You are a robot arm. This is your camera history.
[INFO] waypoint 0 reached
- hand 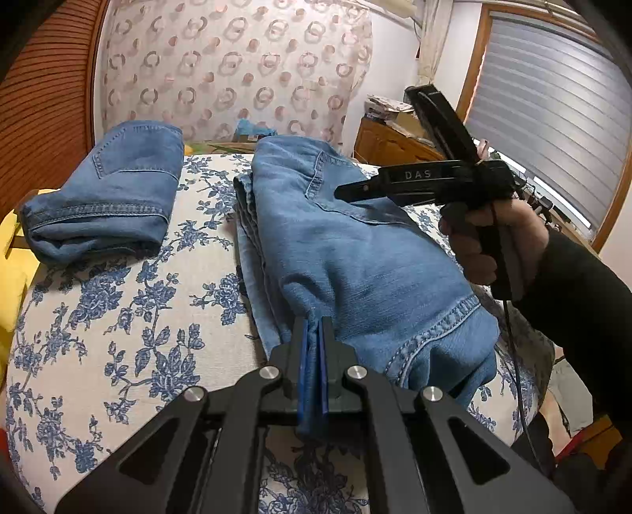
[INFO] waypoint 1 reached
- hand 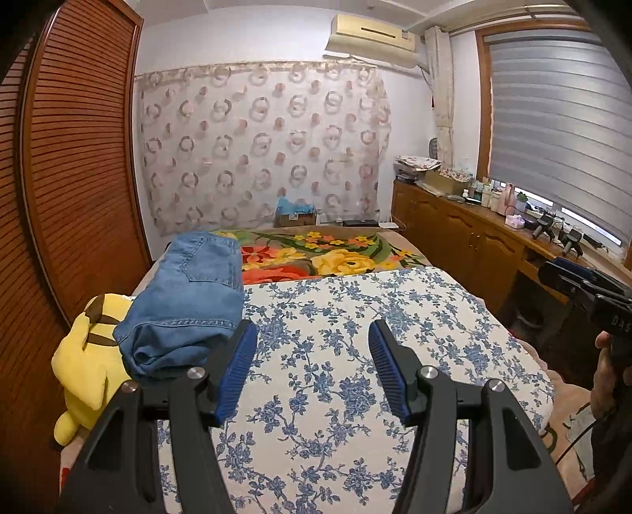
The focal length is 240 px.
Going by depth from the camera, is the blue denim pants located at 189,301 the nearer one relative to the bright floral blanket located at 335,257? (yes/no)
yes

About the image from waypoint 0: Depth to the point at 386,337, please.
11.4 centimeters

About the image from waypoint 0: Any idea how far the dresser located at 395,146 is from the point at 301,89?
89.7 centimeters

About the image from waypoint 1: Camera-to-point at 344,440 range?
22.2 centimeters

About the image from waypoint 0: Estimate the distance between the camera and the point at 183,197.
24.0 centimeters

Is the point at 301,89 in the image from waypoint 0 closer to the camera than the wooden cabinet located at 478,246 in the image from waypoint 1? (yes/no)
no

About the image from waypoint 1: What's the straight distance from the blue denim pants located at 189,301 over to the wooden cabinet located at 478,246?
157.5 centimeters

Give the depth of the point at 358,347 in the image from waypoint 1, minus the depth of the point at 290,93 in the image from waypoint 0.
-126.2 centimeters

